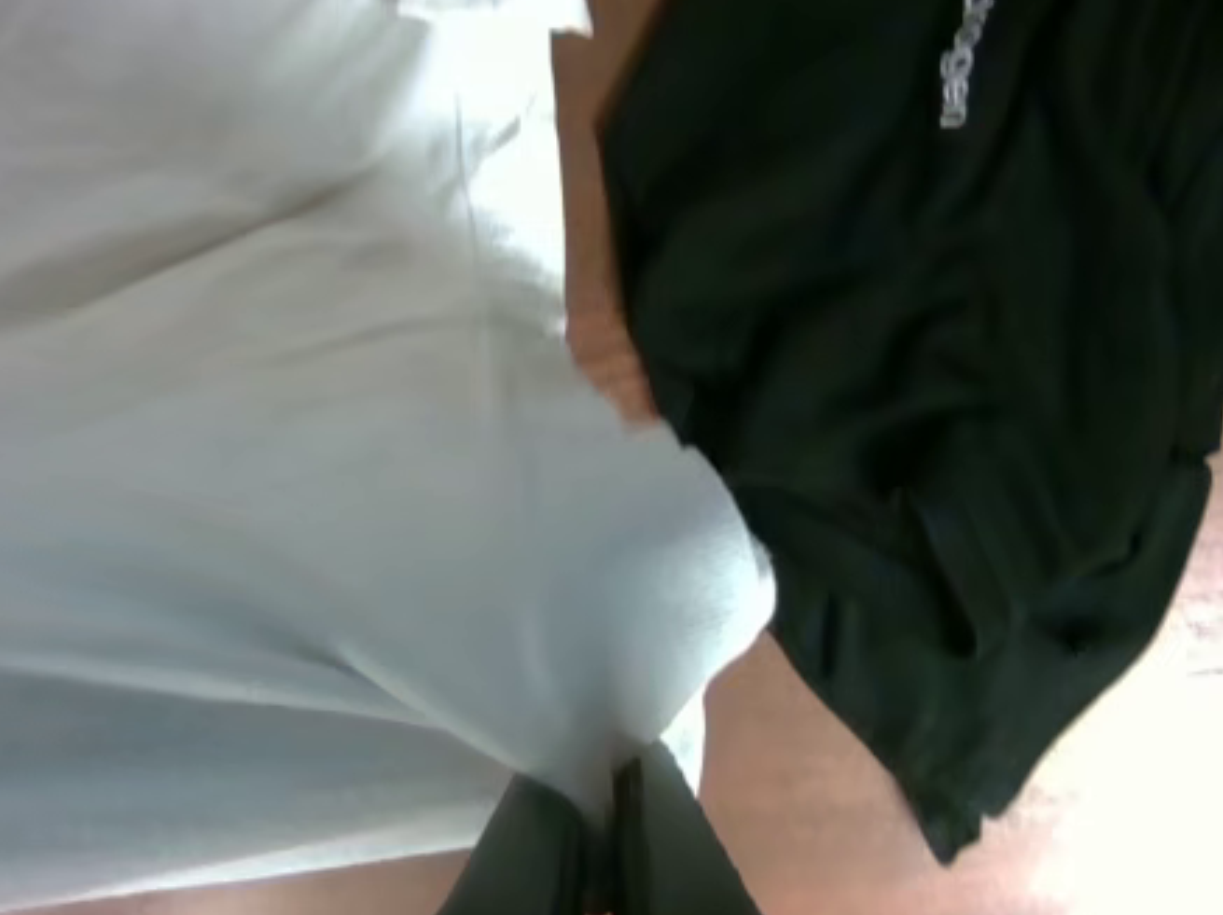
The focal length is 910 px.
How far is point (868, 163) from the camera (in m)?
0.309
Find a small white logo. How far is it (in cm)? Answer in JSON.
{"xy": [955, 62], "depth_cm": 29.4}
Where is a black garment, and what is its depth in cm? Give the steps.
Location: (955, 314)
Endpoints: (613, 216), (1219, 416)
Size in the image = √((1219 - 613)² + (416 - 216)²) = 638 px
Physical size ≈ 21.8 cm
Distance = focal length × physical size / size in the image = 910 × 21.8 / 638 = 31.1 cm
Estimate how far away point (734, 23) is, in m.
0.312
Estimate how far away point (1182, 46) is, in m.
0.275
